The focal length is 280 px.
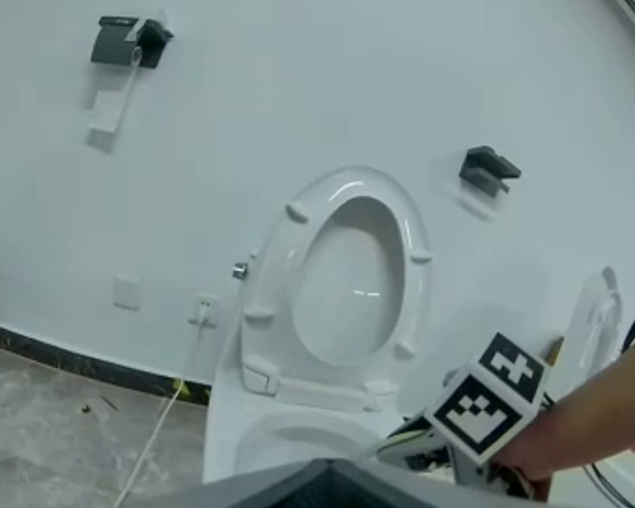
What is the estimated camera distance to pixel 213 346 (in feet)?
2.785

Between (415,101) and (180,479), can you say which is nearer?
(180,479)

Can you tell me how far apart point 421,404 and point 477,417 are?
40.16 inches

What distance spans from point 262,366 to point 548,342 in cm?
136.9

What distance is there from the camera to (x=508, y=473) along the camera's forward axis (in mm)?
165

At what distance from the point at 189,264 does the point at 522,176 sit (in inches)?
46.75

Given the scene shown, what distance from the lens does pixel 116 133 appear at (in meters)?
0.726

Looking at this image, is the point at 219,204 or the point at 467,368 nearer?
the point at 467,368

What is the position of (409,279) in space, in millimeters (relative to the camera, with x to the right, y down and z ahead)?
(177, 45, 526)

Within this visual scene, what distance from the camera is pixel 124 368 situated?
79.7 cm

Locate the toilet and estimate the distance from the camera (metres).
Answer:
(297, 415), 0.441 metres

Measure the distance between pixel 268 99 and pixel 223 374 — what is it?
2.375ft

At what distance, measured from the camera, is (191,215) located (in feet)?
2.598

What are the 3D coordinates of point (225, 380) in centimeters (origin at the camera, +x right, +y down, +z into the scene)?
(-17.1, 22.1, 46.1)

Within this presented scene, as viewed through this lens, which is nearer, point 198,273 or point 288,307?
point 288,307

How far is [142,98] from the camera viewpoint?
2.377ft

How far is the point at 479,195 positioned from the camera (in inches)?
36.05

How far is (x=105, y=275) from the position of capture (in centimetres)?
77.0
